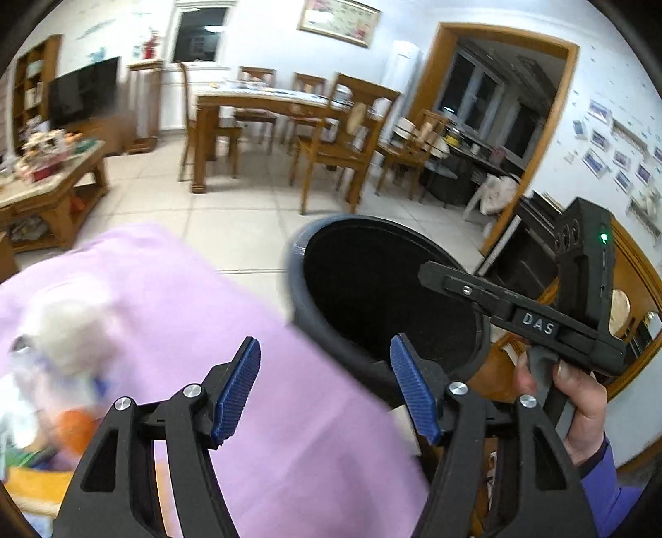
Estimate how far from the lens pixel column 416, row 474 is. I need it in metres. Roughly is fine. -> The distance between the camera and pixel column 416, row 474 comes out to 0.14 m.
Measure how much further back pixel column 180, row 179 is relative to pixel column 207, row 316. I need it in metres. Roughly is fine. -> The depth gap between pixel column 207, row 316 and the farther pixel column 180, row 179 is 1.57 m.
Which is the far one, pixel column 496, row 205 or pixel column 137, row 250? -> Between pixel column 137, row 250 and pixel column 496, row 205, the one that lies farther from the camera is pixel column 496, row 205.
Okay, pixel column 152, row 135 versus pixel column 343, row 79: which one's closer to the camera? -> Looking at pixel column 152, row 135 and pixel column 343, row 79, the camera sits closer to pixel column 343, row 79.
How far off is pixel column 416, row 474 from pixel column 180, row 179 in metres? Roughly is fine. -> Measured in 3D, the distance from pixel column 180, row 179 to pixel column 416, row 474 is 2.28 m.
